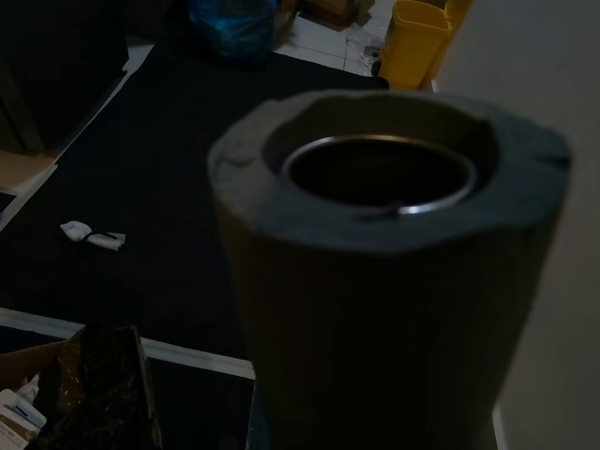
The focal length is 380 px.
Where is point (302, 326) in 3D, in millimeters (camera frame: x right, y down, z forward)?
(0, 20, 75)

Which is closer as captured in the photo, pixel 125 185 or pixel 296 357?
pixel 296 357

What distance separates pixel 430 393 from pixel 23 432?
0.64 metres

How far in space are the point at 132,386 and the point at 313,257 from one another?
21.14 inches

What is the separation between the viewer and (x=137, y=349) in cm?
55.3

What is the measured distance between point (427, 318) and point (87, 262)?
0.90 metres

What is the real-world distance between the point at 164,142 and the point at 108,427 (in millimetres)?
808

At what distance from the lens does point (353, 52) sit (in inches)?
67.04

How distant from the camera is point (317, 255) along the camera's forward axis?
65mm

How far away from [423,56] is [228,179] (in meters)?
1.60

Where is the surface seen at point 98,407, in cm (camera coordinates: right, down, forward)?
(-25.6, 23.4, 48.6)

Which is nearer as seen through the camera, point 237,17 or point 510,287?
point 510,287

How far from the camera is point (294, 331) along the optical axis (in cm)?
7.6

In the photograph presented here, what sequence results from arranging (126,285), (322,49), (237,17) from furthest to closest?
(322,49) > (237,17) > (126,285)

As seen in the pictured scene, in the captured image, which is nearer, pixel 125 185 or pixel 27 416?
pixel 27 416

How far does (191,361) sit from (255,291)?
2.422 ft

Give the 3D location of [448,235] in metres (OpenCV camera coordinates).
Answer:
(0.024, 0.002, 0.063)

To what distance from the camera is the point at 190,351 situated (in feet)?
2.46

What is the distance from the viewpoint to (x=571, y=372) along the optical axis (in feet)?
1.95

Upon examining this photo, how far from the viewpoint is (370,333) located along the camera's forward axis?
72mm

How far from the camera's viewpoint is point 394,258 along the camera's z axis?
2.48 inches

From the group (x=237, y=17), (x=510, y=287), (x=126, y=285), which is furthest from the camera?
(x=237, y=17)

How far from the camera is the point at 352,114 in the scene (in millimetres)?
94
